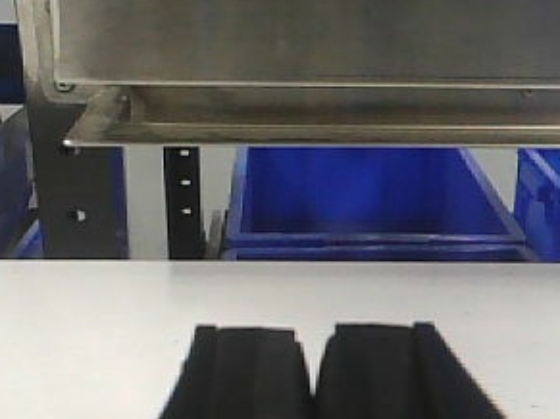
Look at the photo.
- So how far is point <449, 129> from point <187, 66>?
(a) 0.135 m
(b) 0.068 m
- (a)
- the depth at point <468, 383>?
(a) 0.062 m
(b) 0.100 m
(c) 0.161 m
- (b)
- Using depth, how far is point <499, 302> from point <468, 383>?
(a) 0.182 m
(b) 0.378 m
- (b)
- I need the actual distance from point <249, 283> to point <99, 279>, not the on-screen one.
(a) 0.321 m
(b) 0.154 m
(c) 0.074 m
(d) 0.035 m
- (c)
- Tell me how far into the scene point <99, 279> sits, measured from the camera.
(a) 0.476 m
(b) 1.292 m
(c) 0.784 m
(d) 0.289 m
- (a)
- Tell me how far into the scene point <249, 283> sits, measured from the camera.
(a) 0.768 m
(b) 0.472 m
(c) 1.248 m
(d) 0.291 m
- (b)
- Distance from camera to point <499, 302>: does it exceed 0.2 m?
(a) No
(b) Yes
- (b)
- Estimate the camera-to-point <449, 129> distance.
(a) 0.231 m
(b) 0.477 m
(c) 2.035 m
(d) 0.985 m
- (b)
